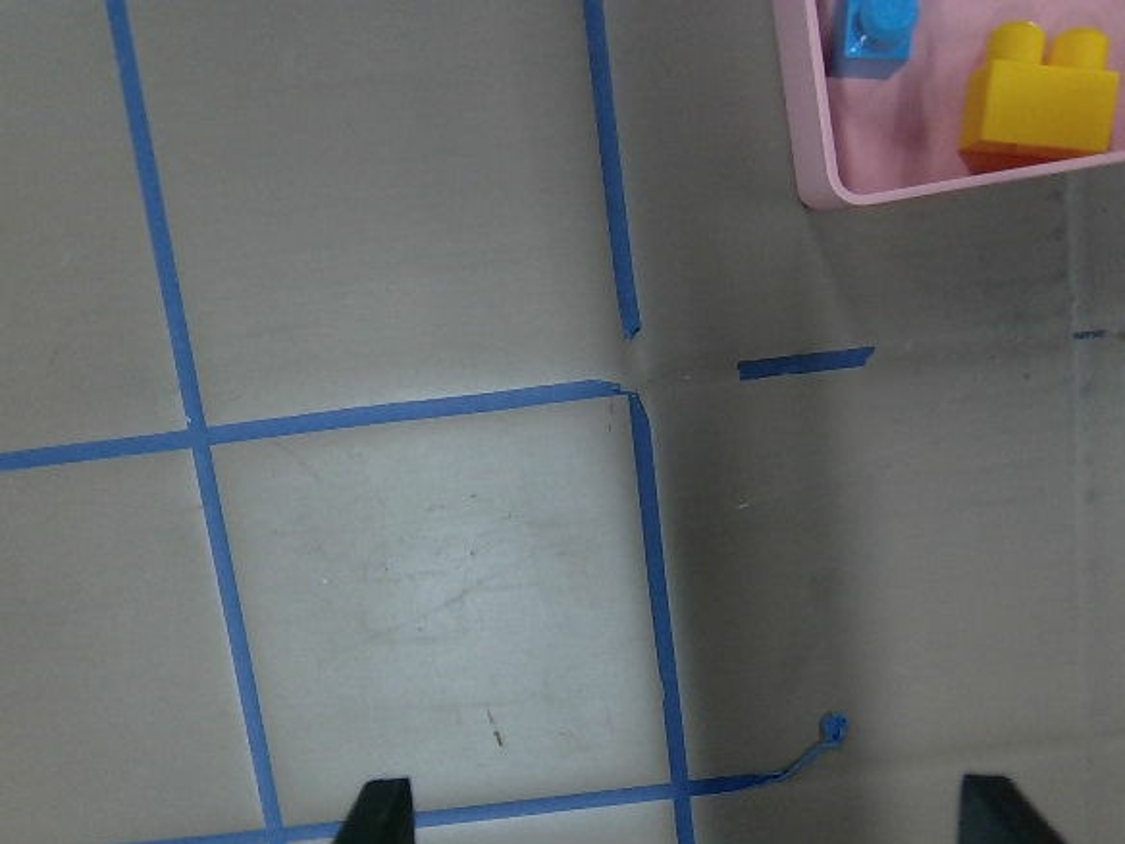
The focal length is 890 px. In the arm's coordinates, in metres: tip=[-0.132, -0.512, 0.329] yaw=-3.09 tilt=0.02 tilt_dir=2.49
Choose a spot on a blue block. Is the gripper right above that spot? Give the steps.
Blue block: at (875, 29)
Spot straight below the gripper: (639, 493)
Offset right in the image ≈ 0.109 m
Offset up in the image ≈ 0.220 m
Image right, in the arm's axes = (cos(yaw), sin(yaw)) = (cos(-3.09), sin(-3.09)) = (-0.999, -0.052)
Image up, in the arm's axes = (-sin(yaw), cos(yaw)) = (0.052, -0.999)
Move = offset right × image right + offset up × image up = 0.109 × (-0.999, -0.052) + 0.220 × (0.052, -0.999) = (-0.097, -0.225) m
New position = tip + move = (-0.132, -0.512) + (-0.097, -0.225) = (-0.229, -0.737) m
Distance to move = √((-0.097)² + (-0.225)²) = 0.245 m
Lined up (within 0.02 m)? 0.245 ≥ 0.02, so no
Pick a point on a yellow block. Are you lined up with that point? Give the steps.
Yellow block: at (1033, 110)
Spot straight below the gripper: (639, 493)
Offset right in the image ≈ 0.194 m
Offset up in the image ≈ 0.189 m
Image right, in the arm's axes = (cos(yaw), sin(yaw)) = (cos(-3.09), sin(-3.09)) = (-0.999, -0.052)
Image up, in the arm's axes = (-sin(yaw), cos(yaw)) = (0.052, -0.999)
Move = offset right × image right + offset up × image up = 0.194 × (-0.999, -0.052) + 0.189 × (0.052, -0.999) = (-0.184, -0.199) m
New position = tip + move = (-0.132, -0.512) + (-0.184, -0.199) = (-0.316, -0.711) m
Distance to move = √((-0.184)² + (-0.199)²) = 0.271 m
Lined up (within 0.02 m)? 0.271 ≥ 0.02, so no
